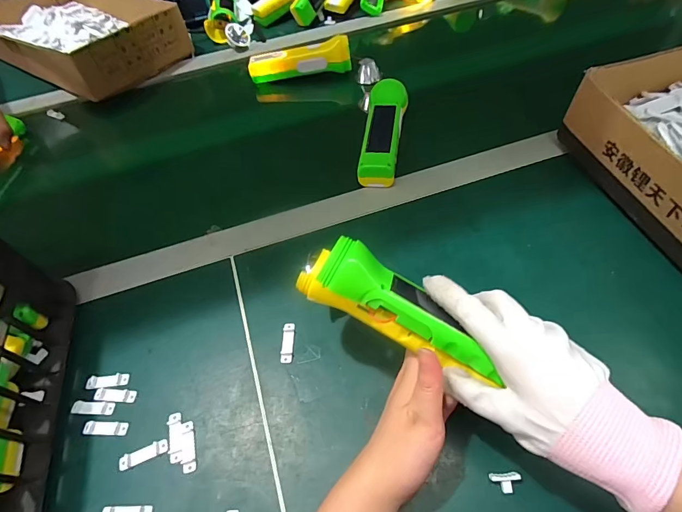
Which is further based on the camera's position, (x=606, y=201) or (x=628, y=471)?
(x=606, y=201)

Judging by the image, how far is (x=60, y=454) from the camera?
302 millimetres

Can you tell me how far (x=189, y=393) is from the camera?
327mm

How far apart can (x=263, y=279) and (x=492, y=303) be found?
0.726 ft

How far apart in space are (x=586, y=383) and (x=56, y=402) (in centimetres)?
39.9

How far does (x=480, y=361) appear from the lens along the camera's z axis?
0.799 ft

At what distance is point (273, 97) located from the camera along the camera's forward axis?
2.138ft

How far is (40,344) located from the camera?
13.80 inches

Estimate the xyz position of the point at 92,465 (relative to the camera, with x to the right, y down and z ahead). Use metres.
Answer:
(-0.196, 0.165, 0.300)

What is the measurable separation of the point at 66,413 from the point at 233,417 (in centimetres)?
14.3

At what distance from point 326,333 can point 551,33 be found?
92.6 cm

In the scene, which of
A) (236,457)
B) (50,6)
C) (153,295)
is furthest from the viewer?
(50,6)

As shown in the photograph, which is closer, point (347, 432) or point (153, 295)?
point (347, 432)

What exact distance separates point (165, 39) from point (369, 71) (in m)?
0.360

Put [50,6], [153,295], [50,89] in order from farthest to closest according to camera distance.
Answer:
1. [50,6]
2. [50,89]
3. [153,295]

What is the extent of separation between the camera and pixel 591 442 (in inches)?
7.85

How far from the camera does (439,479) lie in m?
0.274

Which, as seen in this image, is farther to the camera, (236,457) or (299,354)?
(299,354)

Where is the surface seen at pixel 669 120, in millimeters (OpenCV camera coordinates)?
(340, -141, 393)

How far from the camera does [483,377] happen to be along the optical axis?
9.77 inches

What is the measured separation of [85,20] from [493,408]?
3.278 ft

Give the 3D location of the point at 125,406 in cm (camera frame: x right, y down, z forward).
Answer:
(-18.4, 12.8, 32.4)

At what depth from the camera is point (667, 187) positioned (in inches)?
13.18
